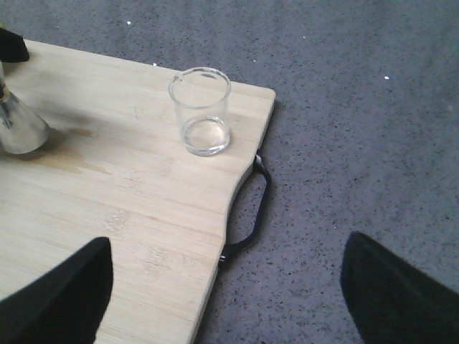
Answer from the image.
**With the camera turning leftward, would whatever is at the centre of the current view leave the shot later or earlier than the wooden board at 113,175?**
Earlier

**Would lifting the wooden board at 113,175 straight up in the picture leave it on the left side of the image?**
Yes

